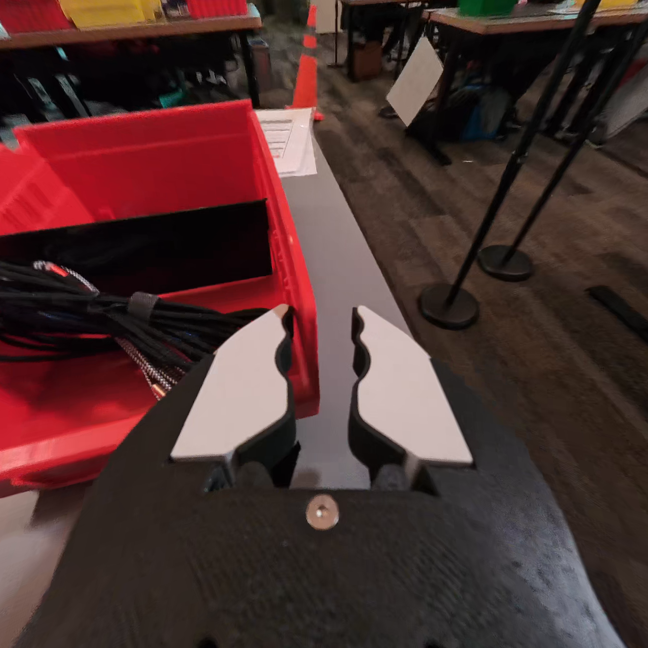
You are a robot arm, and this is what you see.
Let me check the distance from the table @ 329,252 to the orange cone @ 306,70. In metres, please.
2.951m

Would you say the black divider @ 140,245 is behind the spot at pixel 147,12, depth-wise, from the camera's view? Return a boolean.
False

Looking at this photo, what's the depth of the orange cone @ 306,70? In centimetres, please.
234.3cm

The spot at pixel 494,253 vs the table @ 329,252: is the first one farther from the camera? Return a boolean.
True

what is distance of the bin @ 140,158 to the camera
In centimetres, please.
27.5cm

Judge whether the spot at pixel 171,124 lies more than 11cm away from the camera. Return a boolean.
True

